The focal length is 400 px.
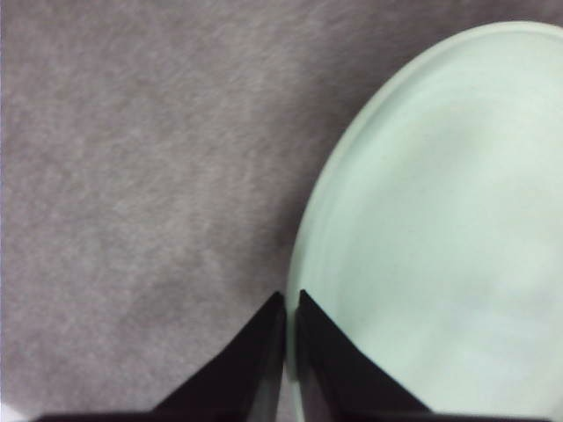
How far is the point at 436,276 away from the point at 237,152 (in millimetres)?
95

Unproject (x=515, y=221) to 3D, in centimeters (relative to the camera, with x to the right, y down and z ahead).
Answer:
(9.5, 0.5, 16.9)

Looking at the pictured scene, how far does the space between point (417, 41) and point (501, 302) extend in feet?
0.382

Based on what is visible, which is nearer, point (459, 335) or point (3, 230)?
point (3, 230)

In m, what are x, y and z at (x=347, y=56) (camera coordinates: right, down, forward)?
(0.024, -0.062, 0.161)

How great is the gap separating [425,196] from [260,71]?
0.265ft

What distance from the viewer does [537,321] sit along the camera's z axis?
0.176m

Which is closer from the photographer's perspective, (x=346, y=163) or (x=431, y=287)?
(x=346, y=163)

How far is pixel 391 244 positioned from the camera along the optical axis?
153 millimetres

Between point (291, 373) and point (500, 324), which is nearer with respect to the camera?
point (291, 373)

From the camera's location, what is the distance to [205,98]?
0.155 meters

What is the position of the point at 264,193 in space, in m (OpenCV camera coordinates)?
(-0.010, -0.006, 0.161)

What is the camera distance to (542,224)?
0.172 m

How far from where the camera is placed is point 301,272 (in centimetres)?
12.0

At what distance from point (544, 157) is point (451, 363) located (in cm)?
9.4

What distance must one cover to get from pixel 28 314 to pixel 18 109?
76mm

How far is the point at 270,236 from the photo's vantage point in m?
0.163

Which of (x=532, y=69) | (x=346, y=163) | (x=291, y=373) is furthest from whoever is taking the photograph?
(x=532, y=69)

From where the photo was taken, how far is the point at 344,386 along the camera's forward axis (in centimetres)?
7.3

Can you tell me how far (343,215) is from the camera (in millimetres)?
138

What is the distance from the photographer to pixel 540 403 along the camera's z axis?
176 millimetres

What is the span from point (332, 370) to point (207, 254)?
0.092 m

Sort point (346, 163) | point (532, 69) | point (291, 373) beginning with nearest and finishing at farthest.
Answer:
point (291, 373), point (346, 163), point (532, 69)
